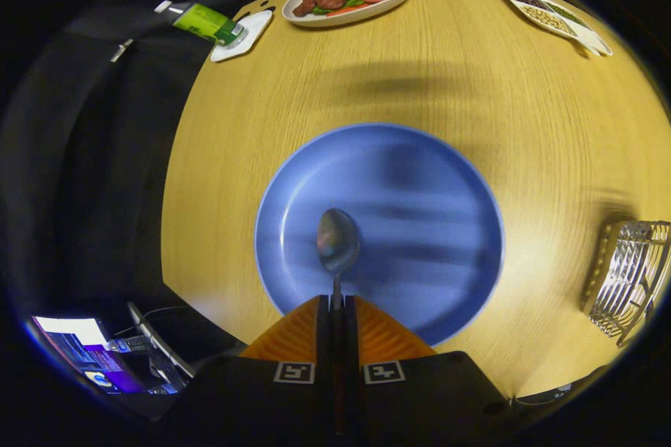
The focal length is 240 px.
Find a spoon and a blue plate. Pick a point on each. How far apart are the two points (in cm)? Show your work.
Spoon: pixel (338, 239), depth ≈ 18.7 cm
Blue plate: pixel (378, 169), depth ≈ 19.2 cm
Offset in the image plane ≈ 7.2 cm
Depth offset = 19.2 - 18.7 = 0.5 cm
Distance = √(offset in the image plane² + depth offset²) = √(7.2² + 0.5²) = 7.2 cm
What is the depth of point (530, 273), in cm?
14.0
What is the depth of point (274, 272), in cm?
21.6
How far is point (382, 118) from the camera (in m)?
0.204
